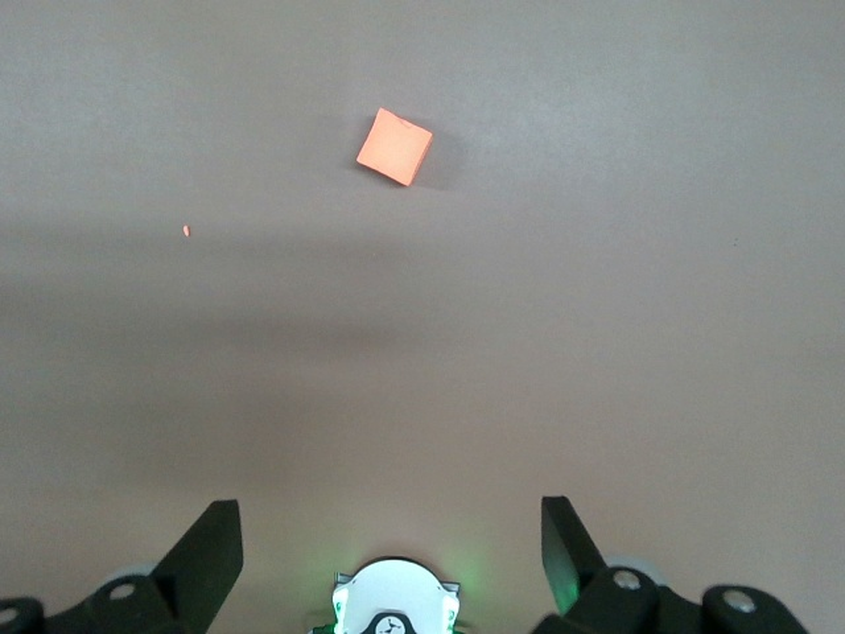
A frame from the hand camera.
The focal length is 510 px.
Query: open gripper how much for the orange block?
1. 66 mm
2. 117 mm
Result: 1
